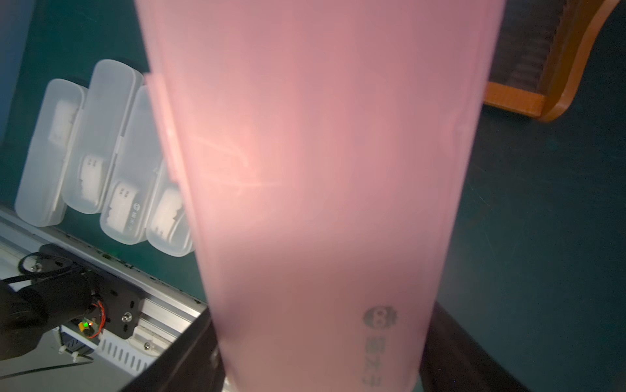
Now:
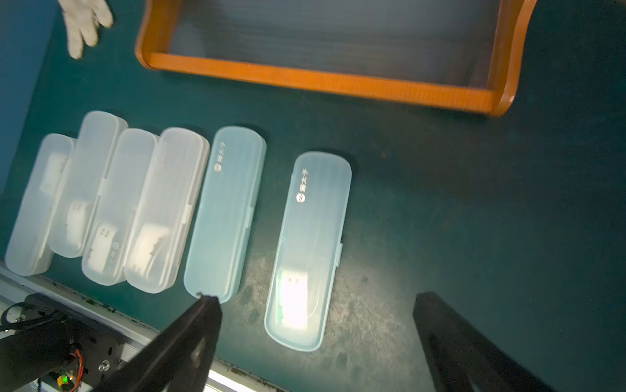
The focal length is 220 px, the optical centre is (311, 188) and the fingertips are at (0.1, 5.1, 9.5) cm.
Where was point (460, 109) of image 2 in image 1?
[509, 109]
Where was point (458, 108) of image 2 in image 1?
[508, 108]
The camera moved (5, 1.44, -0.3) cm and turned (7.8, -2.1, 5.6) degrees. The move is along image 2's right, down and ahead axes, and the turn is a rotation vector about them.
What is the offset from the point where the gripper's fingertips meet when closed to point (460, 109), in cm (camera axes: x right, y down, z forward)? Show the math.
In image 1: (509, 109)
Lens distortion: small
Without the rotation = (509, 109) rotated by (-7.8, 2.1, -5.6) degrees = (507, 121)
Shift in x = 507 - 460 = 47 px
Pixels from centre = 507 - 311 = 196 px
Depth = (focal length * move right - pixels from centre * move ahead) / shift = (220 * 5 - 196 * (-0.3)) / 47 = (1100 - (-58.8)) / 47 = 1158.8 / 47 = 24.7 cm
Right of the camera ≈ 16.7 cm
Down from the camera ≈ -8.3 cm
Offset = (right, down, depth) - fingertips = (16.7, -8.3, 24.7) - (0.1, 5.1, 9.5) = (16.6, -13.4, 15.2) cm
Between the fingers? no
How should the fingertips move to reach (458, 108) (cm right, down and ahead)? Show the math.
In image 1: (508, 108)
Lens distortion: small
Without the rotation = (508, 108) rotated by (-7.8, 2.1, -5.6) degrees = (506, 120)
Shift in x = 506 - 458 = 48 px
Pixels from centre = 506 - 311 = 195 px
Depth = (focal length * move right - pixels from centre * move ahead) / shift = (220 * 5 - 195 * (-0.3)) / 48 = (1100 - (-58.5)) / 48 = 1158.5 / 48 = 24.1 cm
Right of the camera ≈ 16.1 cm
Down from the camera ≈ -8.2 cm
Offset = (right, down, depth) - fingertips = (16.1, -8.2, 24.1) - (0.1, 5.1, 9.5) = (16.0, -13.3, 14.6) cm
Between the fingers? no
